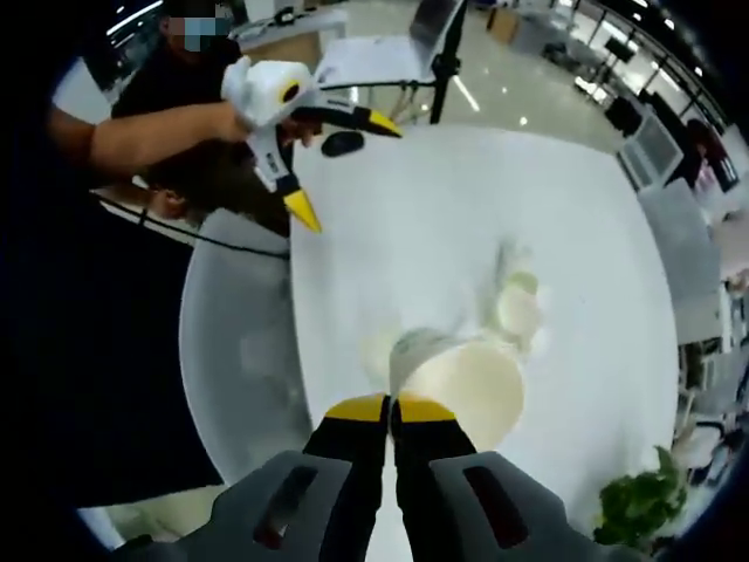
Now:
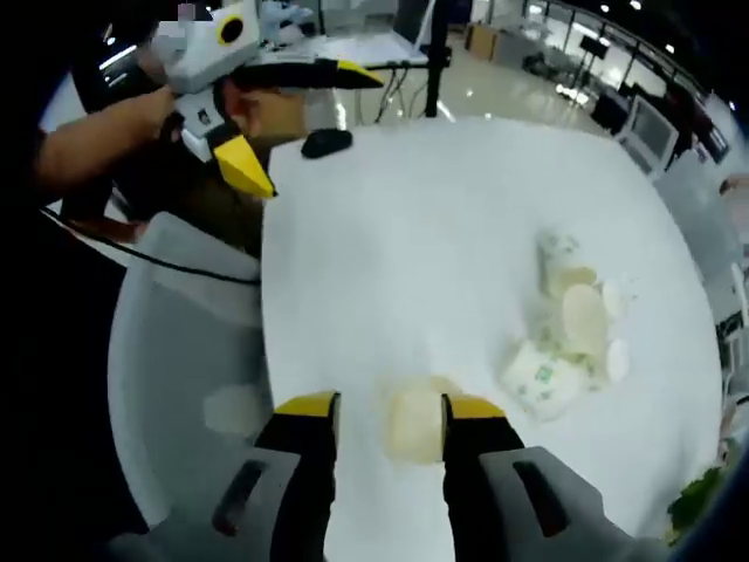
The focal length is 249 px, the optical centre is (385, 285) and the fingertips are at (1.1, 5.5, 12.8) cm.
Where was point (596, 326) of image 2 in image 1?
[525, 317]
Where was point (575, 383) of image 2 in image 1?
[507, 356]
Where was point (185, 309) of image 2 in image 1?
[235, 276]
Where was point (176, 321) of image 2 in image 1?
[228, 285]
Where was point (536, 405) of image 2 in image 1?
[473, 368]
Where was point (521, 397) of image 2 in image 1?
[464, 358]
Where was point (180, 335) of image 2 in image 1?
[230, 295]
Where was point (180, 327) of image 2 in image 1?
[231, 289]
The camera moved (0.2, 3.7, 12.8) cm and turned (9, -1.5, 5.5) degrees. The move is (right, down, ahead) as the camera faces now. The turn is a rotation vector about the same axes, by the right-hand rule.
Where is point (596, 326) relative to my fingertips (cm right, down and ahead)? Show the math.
In image 1: (525, 317)
Lens distortion: too large to triangulate
Estimated depth: about 18.6 cm
Right of the camera: about 21.8 cm
Down from the camera: about 4.2 cm
From the fingertips = (right, down, depth) - fingertips = (21.8, 4.2, 18.6) - (1.1, 5.5, 12.8) = (20.7, -1.3, 5.8) cm
If I closed now, would that point be between the fingertips? no
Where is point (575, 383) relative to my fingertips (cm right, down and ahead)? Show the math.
In image 1: (507, 356)
Lens distortion: too large to triangulate
Estimated depth: about 17.8 cm
Right of the camera: about 18.7 cm
Down from the camera: about 9.7 cm
From the fingertips = (right, down, depth) - fingertips = (18.7, 9.7, 17.8) - (1.1, 5.5, 12.8) = (17.6, 4.2, 5.0) cm
If I closed now, would that point be between the fingertips? no
